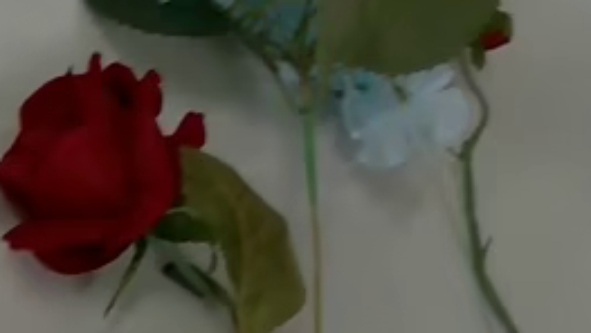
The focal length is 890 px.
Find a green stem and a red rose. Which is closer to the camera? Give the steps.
Green stem: at (180, 273), depth ≈ 38.6 cm
Red rose: at (82, 172), depth ≈ 31.1 cm
Depths: 31.1 < 38.6
Closer: red rose
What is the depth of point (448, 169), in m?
0.52
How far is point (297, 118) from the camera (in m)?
0.46
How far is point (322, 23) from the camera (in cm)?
38.1
